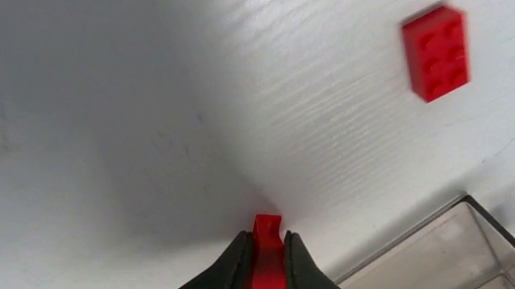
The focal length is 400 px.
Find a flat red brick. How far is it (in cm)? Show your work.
Location: (436, 53)
Edge pixels: (430, 10), (446, 94)
Apparent span = √((446 - 430)² + (94 - 10)²) = 86 px
Real span ≈ 2.6 cm
Depth = focal length × real span / apparent span = 400 × 2.6 / 86 = 12.1 cm
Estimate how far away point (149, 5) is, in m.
0.097
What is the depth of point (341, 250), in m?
0.176
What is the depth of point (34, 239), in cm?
13.0
